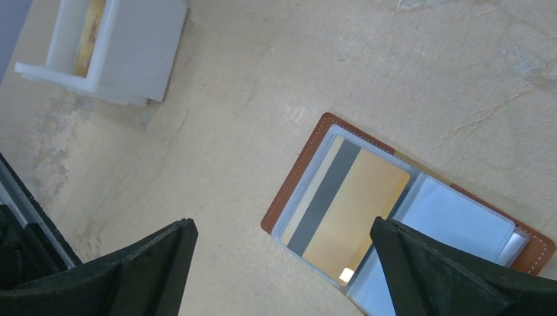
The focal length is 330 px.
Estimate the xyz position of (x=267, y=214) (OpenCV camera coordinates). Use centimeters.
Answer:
(-0.8, 4.5, 26.6)

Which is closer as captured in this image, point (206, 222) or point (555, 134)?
point (555, 134)

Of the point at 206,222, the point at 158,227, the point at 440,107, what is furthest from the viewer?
the point at 158,227

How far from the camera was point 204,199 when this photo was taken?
0.992 feet

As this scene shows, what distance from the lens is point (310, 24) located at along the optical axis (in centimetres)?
26.5

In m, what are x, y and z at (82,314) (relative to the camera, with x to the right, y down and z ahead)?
(-0.039, 0.032, 0.068)

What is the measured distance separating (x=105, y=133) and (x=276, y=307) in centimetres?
27.4

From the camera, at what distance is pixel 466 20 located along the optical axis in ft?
0.68

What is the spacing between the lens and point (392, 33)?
0.23 m

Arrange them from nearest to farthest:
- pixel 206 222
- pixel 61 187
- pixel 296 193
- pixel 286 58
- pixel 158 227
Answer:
pixel 296 193
pixel 286 58
pixel 206 222
pixel 158 227
pixel 61 187

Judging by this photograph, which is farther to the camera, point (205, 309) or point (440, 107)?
point (205, 309)

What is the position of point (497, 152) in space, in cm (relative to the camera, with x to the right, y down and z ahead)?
(13.2, -0.3, 19.3)

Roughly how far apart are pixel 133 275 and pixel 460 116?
0.20 meters

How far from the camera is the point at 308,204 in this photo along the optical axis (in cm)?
22.9

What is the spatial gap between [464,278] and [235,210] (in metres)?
0.23

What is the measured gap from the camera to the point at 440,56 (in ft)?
0.70

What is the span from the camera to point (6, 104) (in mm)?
511

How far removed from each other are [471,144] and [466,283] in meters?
0.16

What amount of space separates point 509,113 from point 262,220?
0.19 m

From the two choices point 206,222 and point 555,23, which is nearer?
point 555,23

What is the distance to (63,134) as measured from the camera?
0.43 m

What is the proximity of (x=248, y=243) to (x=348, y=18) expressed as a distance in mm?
195

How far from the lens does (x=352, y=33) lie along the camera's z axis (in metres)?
0.25
